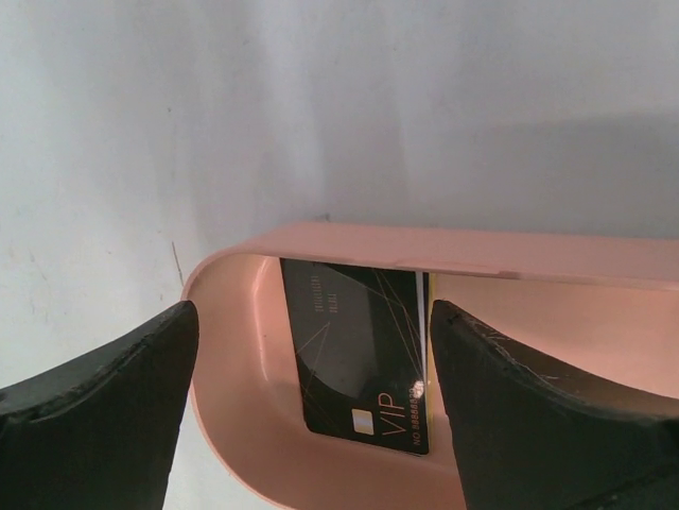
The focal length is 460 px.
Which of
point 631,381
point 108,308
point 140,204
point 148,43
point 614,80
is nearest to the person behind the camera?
point 614,80

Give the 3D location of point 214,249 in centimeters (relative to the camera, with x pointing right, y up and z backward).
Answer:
(-5.6, 0.3, -20.2)

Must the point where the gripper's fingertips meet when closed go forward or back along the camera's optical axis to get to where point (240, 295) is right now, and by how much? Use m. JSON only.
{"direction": "forward", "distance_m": 0.041}

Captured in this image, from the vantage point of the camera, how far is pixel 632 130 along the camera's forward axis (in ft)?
0.41

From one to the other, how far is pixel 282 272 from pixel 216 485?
5.77 inches

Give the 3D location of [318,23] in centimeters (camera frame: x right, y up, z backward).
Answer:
(-0.7, 7.8, -15.3)

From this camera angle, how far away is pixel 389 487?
0.18 meters

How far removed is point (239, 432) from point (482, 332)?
0.409 feet

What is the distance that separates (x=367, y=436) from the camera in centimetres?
19.4

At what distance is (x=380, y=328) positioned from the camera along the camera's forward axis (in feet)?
0.58

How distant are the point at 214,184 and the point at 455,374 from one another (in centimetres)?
12.4

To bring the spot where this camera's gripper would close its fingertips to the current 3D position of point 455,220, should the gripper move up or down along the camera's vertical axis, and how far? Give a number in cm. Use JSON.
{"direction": "up", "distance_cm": 3.0}

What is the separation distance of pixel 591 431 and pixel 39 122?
0.27m

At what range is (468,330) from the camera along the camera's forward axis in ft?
0.38

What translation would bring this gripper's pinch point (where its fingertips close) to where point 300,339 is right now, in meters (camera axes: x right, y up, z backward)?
(-0.008, -0.018, -0.046)

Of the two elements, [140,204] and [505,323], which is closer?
[505,323]

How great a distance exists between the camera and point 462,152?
0.15 meters

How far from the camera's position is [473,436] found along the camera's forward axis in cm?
11.0

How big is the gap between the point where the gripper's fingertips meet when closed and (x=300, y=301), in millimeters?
41

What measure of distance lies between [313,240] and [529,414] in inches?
3.52

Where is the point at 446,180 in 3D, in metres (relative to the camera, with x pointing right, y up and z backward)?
(0.035, 0.024, -0.151)

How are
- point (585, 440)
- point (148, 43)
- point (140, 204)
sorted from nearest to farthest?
point (585, 440)
point (148, 43)
point (140, 204)

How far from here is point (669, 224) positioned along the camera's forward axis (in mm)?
129

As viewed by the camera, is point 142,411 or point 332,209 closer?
point 142,411

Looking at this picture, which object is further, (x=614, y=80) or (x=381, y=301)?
(x=381, y=301)

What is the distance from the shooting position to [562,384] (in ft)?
0.27

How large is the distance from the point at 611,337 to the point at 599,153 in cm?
5.6
